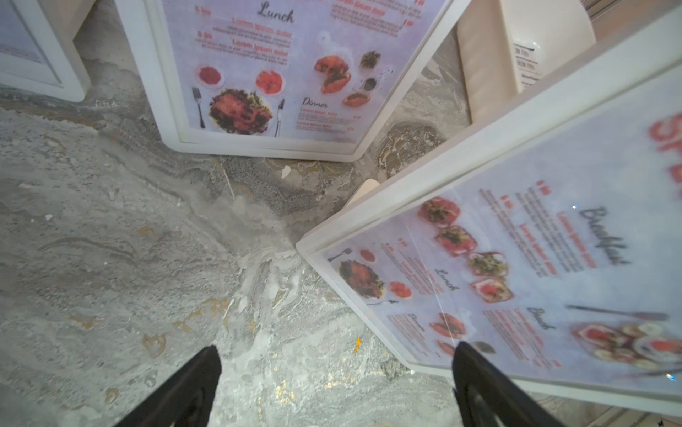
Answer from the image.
Is the red-titled Special Menu sheet at (531, 264) less than 0.07 m from the gripper's fingertips?
Answer: No.
To line the hand up with the white menu holder at (607, 73), how far left or right, and how far up or down, in metres?
Answer: Go 0.077 m to the right and 0.092 m up.
Distance of the white menu holder at (607, 73) from the lens, in metres?
Answer: Somewhere near 0.067 m.
